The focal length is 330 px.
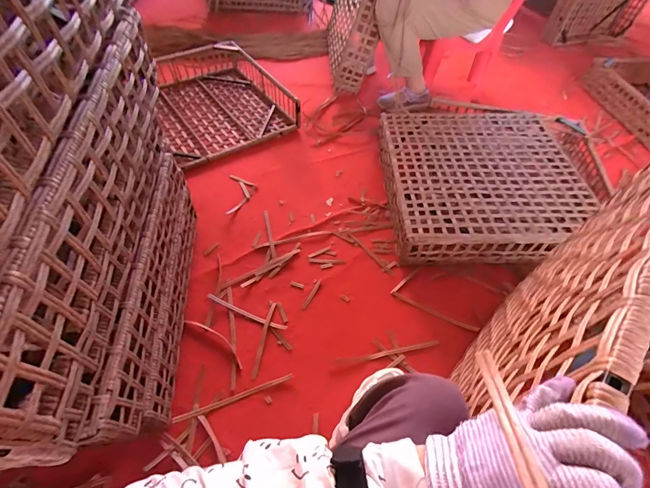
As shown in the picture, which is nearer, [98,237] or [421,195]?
[98,237]

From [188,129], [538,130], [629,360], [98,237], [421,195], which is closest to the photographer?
[629,360]

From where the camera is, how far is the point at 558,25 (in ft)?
6.822

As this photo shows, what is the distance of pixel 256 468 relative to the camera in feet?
0.726

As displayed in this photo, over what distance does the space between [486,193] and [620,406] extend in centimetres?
92.1

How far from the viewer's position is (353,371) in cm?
82.3

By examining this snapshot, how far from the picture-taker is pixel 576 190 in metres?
1.042

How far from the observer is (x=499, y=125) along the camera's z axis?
4.123ft

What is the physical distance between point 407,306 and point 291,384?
39.4cm

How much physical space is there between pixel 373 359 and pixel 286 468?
650mm

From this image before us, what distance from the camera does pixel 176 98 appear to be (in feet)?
5.041

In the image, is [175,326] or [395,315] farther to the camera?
[395,315]

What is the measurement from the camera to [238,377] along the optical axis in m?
0.794

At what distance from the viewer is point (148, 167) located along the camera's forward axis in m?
0.697

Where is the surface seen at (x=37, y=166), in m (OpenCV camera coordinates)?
(-0.269, -0.072, 0.304)

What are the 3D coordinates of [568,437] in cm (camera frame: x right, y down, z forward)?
(14.2, 11.3, 19.0)

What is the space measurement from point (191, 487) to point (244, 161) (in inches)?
47.64

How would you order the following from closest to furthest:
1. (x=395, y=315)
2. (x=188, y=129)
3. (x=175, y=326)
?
(x=175, y=326)
(x=395, y=315)
(x=188, y=129)

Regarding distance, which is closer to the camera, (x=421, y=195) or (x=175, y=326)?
(x=175, y=326)

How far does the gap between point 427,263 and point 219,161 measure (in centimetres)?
86.6

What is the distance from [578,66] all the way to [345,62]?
143.4cm

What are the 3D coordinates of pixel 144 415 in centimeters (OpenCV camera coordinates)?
(-33.6, 31.9, 60.6)

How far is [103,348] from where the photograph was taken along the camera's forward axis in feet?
1.696
